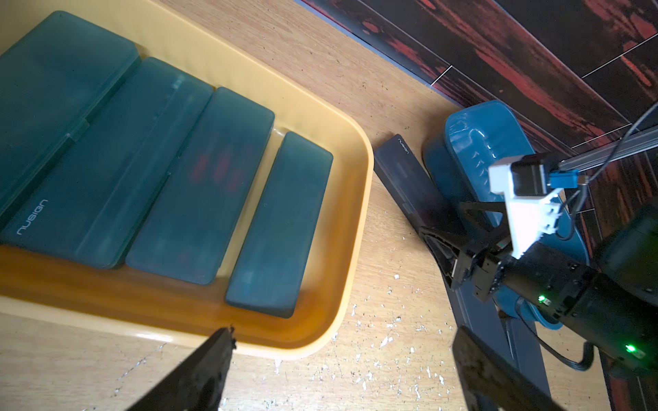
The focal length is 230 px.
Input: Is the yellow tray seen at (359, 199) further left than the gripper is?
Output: No.
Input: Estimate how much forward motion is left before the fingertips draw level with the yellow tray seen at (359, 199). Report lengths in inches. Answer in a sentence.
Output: The fingertips would draw level with the yellow tray seen at (359, 199) after a forward move of 6.9 inches.
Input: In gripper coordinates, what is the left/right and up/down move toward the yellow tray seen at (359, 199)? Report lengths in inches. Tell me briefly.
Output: Shift 1.0 inches right and 0.9 inches down.
